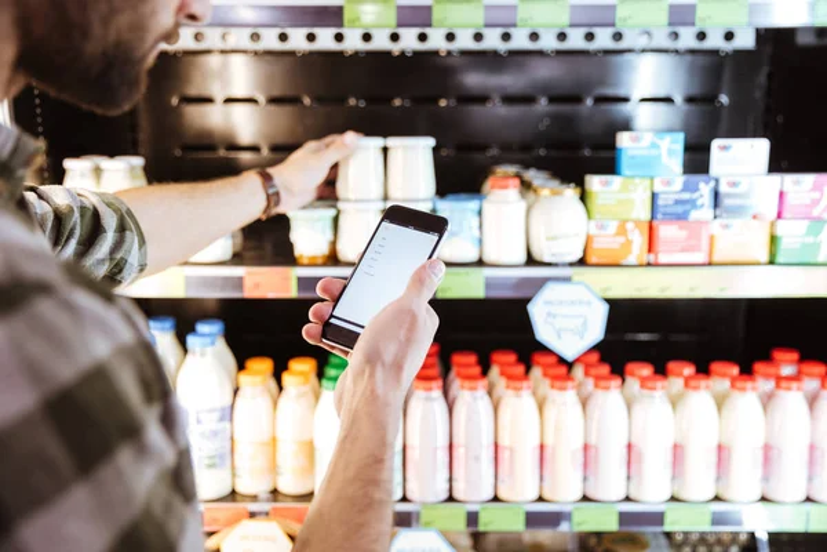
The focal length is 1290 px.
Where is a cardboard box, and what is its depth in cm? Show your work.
Position in the image: (618, 198)
Endpoints: (586, 195), (651, 202)
Span in pixels = √((651 - 586)² + (202 - 195)²) = 65 px
Physical span ≈ 9.7 cm
Depth = focal length × physical span / span in pixels = 1290 × 9.7 / 65 = 192.5 cm
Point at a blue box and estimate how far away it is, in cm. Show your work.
Position in the image: (649, 153)
Endpoints: (616, 155), (682, 155)
Span in pixels = 682 - 616 = 66 px
Physical span ≈ 9.7 cm
Depth = focal length × physical span / span in pixels = 1290 × 9.7 / 66 = 189.6 cm
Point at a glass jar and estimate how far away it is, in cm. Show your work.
Position in the image: (557, 225)
Endpoints: (556, 262), (558, 186)
Span in pixels = √((558 - 556)² + (262 - 186)²) = 76 px
Physical span ≈ 11.3 cm
Depth = focal length × physical span / span in pixels = 1290 × 11.3 / 76 = 191.8 cm
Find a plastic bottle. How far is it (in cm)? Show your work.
Position in the image: (207, 417)
Endpoints: (197, 334), (215, 498)
Span in pixels = √((215 - 197)² + (498 - 334)²) = 165 px
Physical span ≈ 25.3 cm
Depth = focal length × physical span / span in pixels = 1290 × 25.3 / 165 = 197.8 cm
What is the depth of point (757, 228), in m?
1.909
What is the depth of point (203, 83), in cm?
213.0
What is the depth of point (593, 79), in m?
2.121
